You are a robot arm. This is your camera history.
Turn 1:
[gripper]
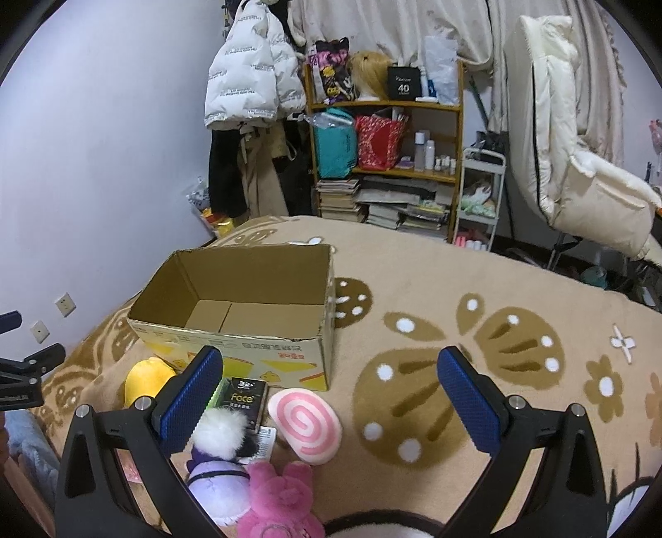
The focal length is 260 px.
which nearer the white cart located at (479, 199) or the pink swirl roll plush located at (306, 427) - the pink swirl roll plush
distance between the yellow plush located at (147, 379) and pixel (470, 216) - 117.9 cm
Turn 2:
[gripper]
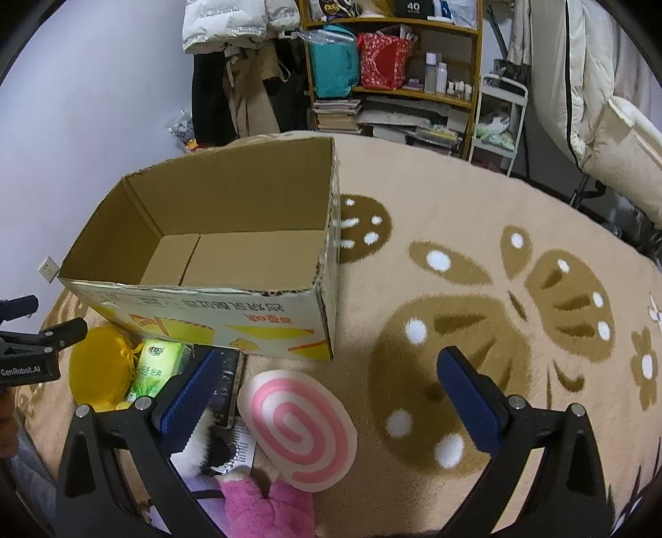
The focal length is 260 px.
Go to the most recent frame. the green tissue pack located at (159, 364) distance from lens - 17.0 cm
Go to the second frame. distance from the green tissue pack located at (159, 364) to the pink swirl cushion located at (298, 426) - 13.5 cm
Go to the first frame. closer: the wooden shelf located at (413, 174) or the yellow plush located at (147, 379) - the yellow plush
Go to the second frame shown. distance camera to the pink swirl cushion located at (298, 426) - 12.3 cm
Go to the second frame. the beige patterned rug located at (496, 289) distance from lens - 21.8 cm
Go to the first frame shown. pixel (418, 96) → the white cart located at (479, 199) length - 52.0 cm
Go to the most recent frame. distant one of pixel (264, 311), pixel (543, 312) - pixel (543, 312)
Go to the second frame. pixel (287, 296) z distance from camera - 10.9 cm
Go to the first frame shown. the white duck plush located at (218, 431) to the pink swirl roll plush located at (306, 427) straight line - 8.2 cm
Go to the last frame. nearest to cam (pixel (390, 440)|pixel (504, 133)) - pixel (390, 440)
